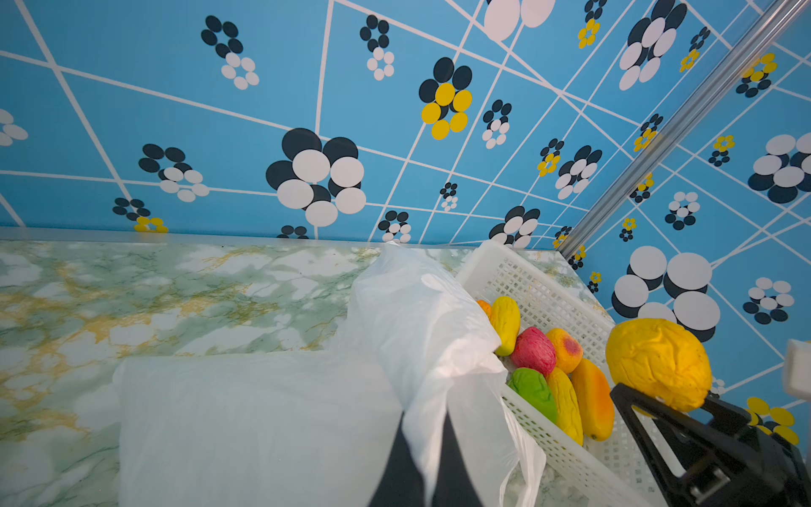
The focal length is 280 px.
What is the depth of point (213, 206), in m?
0.436
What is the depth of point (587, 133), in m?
0.603
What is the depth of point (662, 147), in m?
0.671
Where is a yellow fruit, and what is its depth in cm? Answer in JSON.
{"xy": [657, 360], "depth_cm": 21.4}
